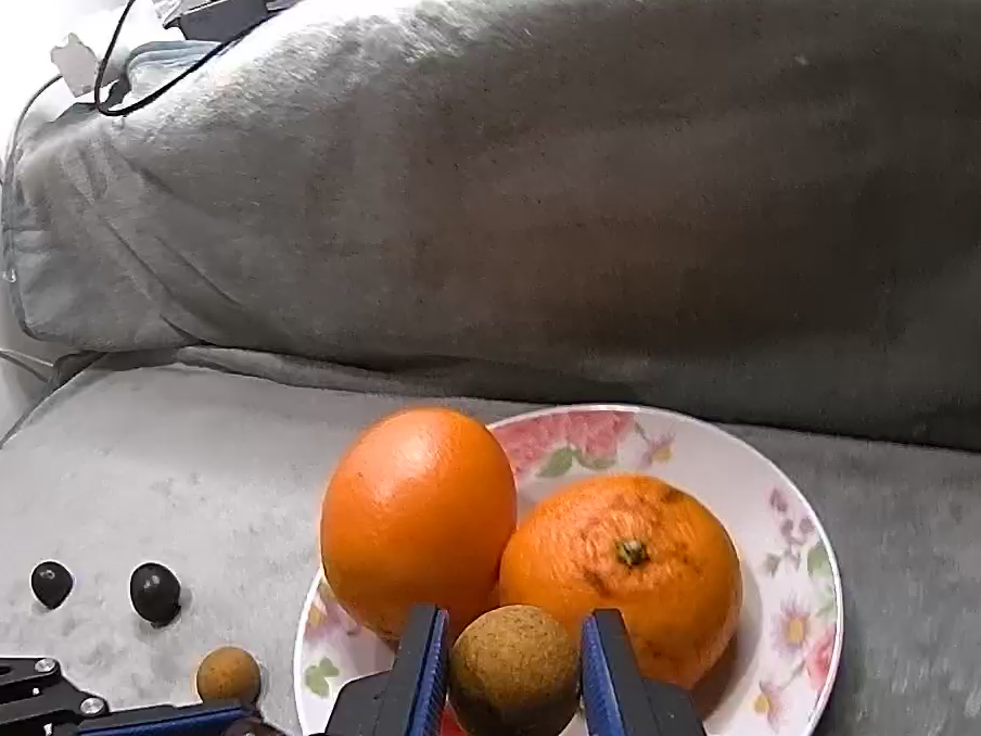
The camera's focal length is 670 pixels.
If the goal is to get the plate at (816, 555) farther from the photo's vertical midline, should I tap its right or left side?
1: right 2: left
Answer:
2
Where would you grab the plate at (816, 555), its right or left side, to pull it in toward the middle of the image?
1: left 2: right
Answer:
1
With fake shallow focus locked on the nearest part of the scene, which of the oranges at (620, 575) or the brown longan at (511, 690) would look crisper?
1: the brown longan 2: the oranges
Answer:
1
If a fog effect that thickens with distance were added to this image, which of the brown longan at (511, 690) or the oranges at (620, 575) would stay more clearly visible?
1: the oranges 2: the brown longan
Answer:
2
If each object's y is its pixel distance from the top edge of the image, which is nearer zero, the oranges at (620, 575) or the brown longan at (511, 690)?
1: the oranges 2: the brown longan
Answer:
1
